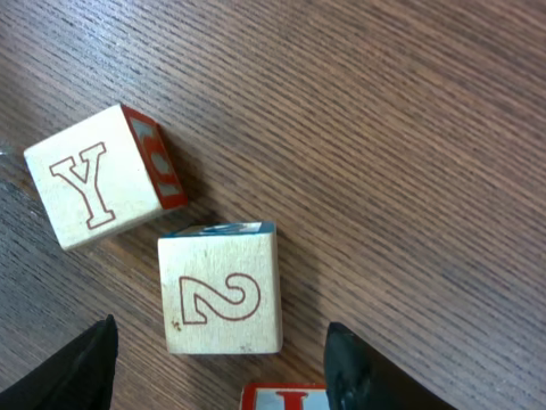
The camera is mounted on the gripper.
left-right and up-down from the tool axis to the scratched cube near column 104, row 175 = left by 3.0 cm, up by 3.9 cm
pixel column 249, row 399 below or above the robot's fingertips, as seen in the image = below
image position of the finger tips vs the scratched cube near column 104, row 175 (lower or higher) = lower
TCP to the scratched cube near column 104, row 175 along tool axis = 1.6 cm
